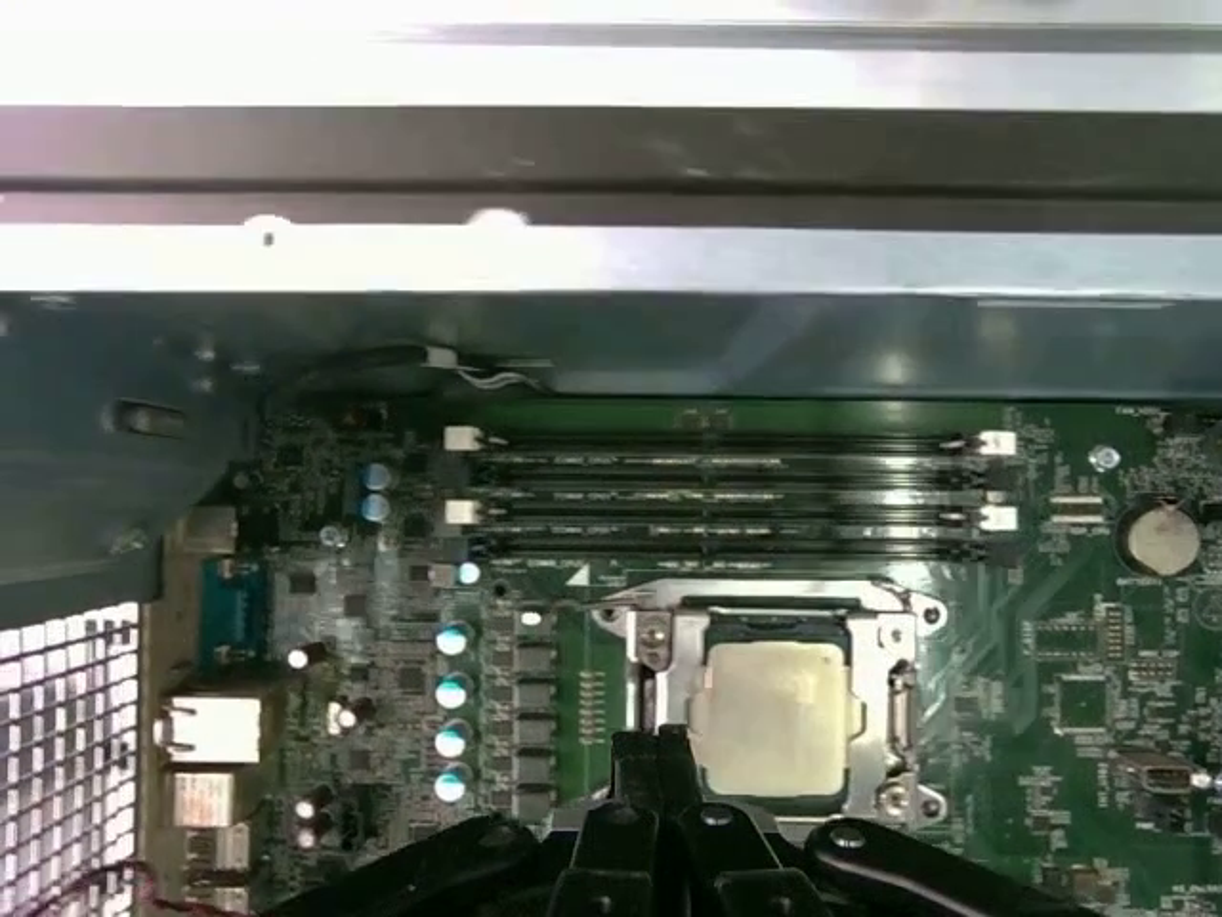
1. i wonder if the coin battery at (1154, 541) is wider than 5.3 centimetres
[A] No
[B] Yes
A
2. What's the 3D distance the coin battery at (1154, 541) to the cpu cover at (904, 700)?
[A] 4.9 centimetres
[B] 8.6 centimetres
B
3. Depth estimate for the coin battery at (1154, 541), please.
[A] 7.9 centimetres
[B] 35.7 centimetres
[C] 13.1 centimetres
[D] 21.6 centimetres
D
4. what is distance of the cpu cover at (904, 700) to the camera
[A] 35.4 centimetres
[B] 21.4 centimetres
B
